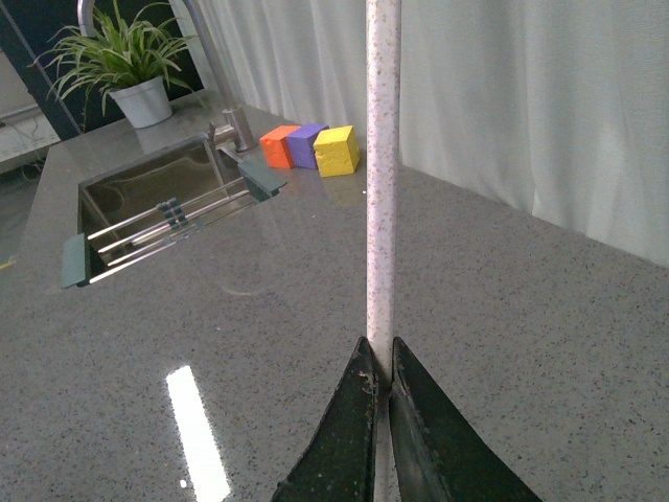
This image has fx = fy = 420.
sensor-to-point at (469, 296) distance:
40.6 centimeters
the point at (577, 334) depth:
33.9 centimeters
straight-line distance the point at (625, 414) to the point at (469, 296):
15.8 centimeters
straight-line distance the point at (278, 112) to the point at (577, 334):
89.2 centimeters
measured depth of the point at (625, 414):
27.8 centimeters
